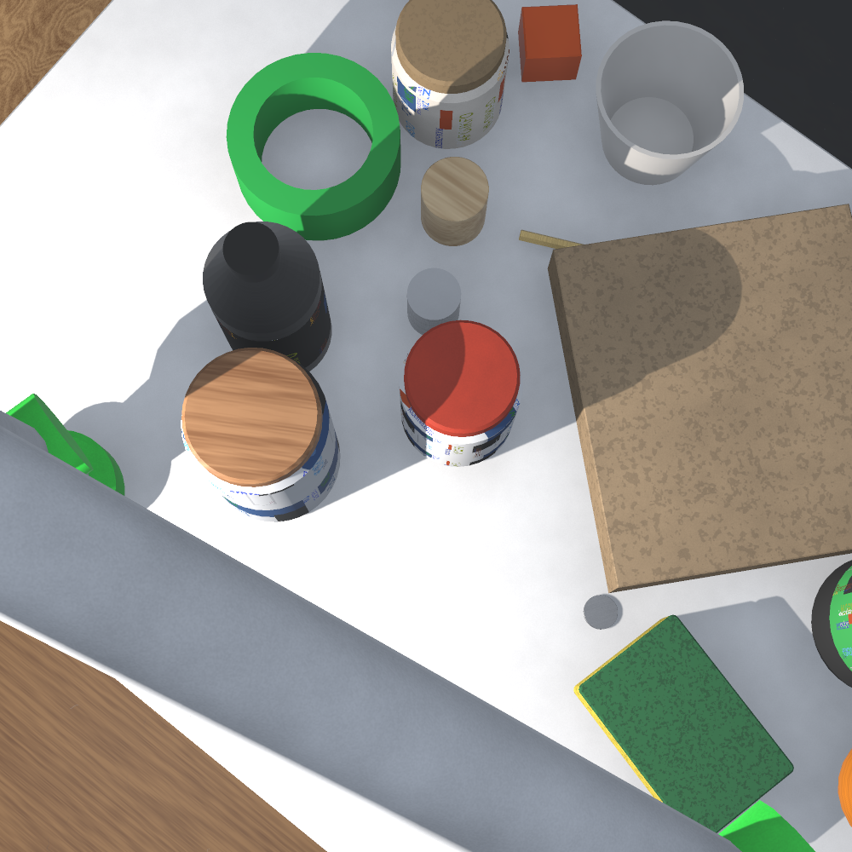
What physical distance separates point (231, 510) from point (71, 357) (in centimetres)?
14.6

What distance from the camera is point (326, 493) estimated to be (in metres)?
0.879

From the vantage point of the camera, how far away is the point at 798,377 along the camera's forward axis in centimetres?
86.7

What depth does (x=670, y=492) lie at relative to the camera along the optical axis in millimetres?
852

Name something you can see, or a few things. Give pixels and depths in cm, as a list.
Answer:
- bottle (268, 292): 77.2 cm
- jar (261, 434): 75.7 cm

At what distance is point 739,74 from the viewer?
866 millimetres

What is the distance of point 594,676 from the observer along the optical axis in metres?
0.837

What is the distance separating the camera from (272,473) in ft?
2.468

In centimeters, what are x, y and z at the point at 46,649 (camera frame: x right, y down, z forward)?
(-45.2, 26.6, 166.9)

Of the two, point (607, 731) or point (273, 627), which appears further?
point (607, 731)

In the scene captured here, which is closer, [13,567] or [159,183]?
[13,567]

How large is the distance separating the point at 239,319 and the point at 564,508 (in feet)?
0.806

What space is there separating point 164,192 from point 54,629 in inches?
24.75

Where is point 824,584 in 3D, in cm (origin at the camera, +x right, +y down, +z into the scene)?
(24.9, 9.9, 87.6)

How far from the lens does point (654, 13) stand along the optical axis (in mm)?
1612

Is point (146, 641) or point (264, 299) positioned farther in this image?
point (264, 299)

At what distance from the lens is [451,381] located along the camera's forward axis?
801mm

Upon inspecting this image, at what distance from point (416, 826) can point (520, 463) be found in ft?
1.677
